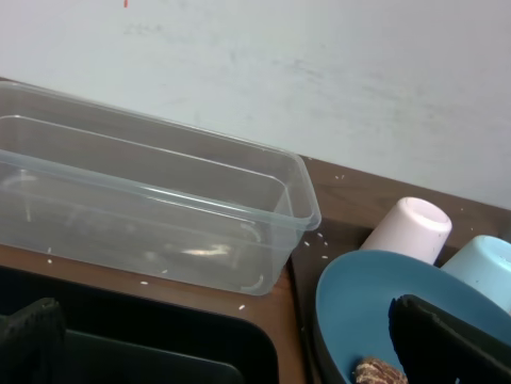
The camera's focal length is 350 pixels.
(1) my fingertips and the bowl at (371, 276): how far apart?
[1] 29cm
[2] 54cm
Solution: 1
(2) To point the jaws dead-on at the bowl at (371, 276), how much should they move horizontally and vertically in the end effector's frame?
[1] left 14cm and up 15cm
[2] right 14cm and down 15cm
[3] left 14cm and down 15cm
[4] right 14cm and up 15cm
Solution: 2
